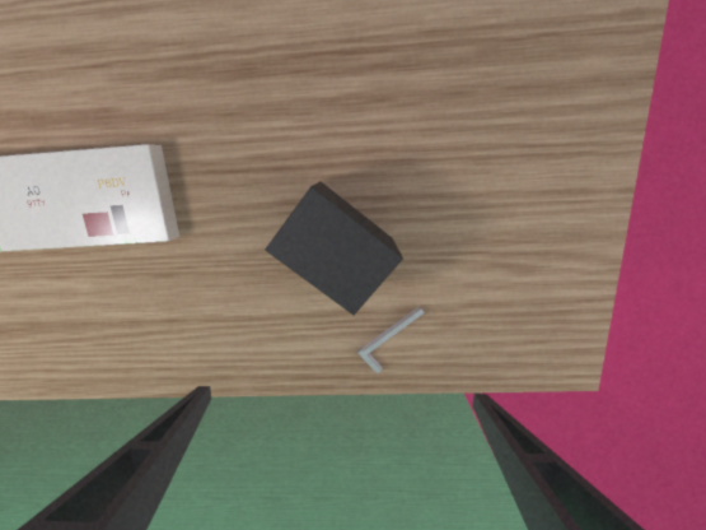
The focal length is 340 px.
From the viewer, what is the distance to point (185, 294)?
0.342 m

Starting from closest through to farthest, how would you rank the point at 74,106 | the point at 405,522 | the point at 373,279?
the point at 373,279 < the point at 74,106 < the point at 405,522

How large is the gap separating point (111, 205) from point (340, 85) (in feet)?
0.746

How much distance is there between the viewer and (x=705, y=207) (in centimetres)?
118.9

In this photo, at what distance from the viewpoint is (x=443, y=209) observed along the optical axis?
31.9 centimetres

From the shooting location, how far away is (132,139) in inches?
11.77

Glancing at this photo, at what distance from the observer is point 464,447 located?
0.722 m

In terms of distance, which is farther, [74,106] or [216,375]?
[216,375]

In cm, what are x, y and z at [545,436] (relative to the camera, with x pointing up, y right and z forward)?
(-69.9, 77.8, 145.0)

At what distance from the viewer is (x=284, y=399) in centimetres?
87.9

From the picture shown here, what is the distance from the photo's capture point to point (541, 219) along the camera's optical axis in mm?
322

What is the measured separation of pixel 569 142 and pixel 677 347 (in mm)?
1499

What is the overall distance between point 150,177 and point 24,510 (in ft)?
2.433

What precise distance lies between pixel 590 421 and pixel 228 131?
171.5cm

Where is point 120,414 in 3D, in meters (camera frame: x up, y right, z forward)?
(-0.376, -0.591, 0.835)

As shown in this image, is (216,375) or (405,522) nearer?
(216,375)

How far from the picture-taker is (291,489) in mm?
632
